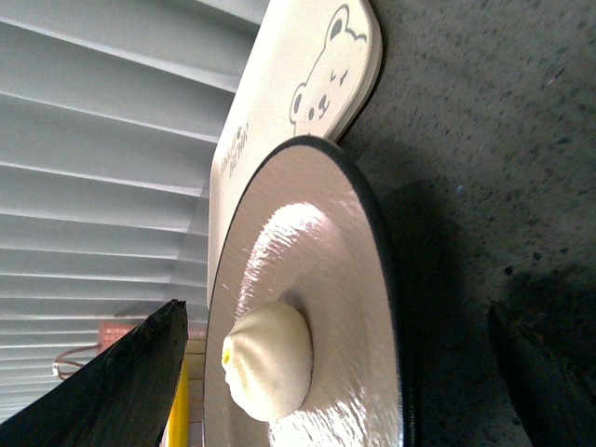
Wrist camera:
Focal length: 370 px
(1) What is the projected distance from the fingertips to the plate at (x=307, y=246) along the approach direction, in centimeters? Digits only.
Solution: 9.3
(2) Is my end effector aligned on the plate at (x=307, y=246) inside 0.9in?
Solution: no
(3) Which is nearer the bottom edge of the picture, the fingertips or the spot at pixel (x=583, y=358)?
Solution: the spot at pixel (x=583, y=358)
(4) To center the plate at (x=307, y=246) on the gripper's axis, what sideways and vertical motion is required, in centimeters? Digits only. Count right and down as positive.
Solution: [-0.3, 3.9]
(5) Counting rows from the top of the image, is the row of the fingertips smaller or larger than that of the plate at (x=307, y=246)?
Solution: larger
